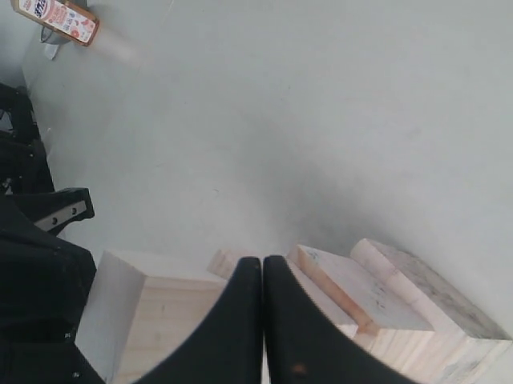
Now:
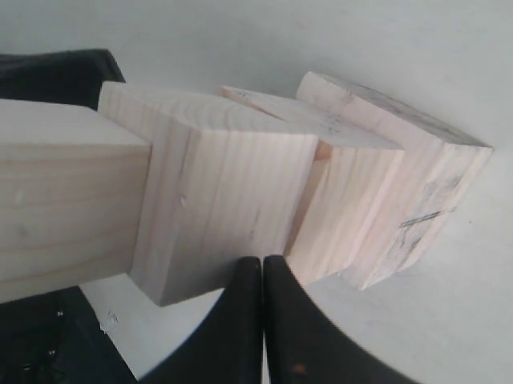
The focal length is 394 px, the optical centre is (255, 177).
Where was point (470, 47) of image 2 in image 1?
[503, 247]
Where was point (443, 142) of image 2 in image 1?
[466, 335]
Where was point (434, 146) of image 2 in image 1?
[458, 336]
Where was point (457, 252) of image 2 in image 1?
out of view
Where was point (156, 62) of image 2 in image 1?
[230, 172]
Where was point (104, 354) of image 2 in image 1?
out of view
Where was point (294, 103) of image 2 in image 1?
[349, 265]
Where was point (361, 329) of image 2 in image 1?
out of view
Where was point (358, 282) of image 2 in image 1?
out of view
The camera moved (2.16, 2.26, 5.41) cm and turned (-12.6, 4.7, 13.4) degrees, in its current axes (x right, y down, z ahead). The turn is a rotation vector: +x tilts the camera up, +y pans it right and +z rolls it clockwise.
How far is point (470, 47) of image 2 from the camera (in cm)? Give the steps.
Match in image 1: (503, 247)
Lens distortion: small
Corrected for the turn = (503, 247) rotated by (12.6, -4.7, -13.4) degrees = (459, 106)
Parallax in y = 106 - 47 = 59 px
Pixels from centre = 106 - 177 = -71 px
Depth = (focal length * move down - pixels from centre * move ahead) / parallax = (394 * 2.26 - (-71) * 5.41) / 59 = (890.44 - (-384.11)) / 59 = 1274.55 / 59 = 21.6 cm
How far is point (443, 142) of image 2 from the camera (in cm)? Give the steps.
Match in image 1: (466, 335)
Lens distortion: small
Corrected for the turn = (466, 335) rotated by (12.6, -4.7, -13.4) degrees = (436, 194)
Parallax in y = 194 - 142 = 52 px
Pixels from centre = 194 - 177 = 17 px
Depth = (focal length * move down - pixels from centre * move ahead) / parallax = (394 * 2.26 - 17 * 5.41) / 52 = (890.44 - 91.97) / 52 = 798.47 / 52 = 15.4 cm
